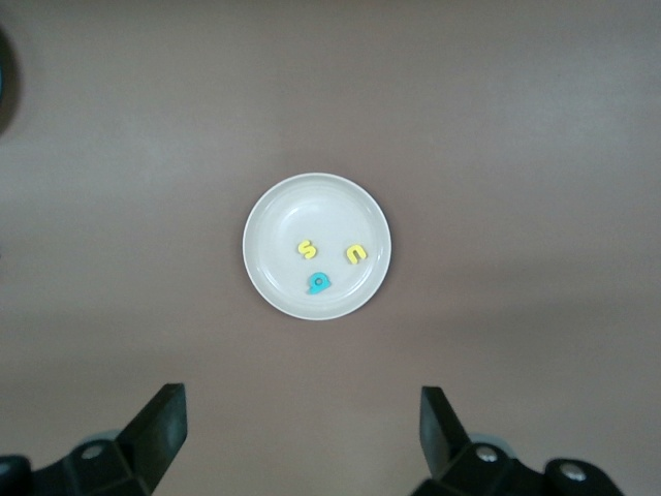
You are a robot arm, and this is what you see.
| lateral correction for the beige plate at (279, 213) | Left. |
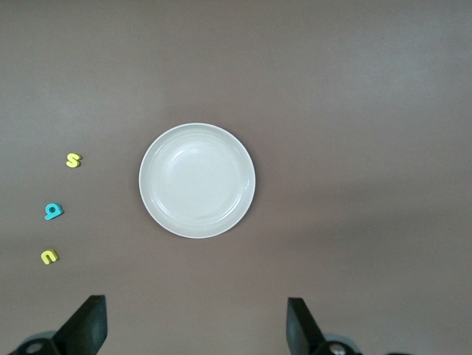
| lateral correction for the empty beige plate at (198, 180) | Left. |
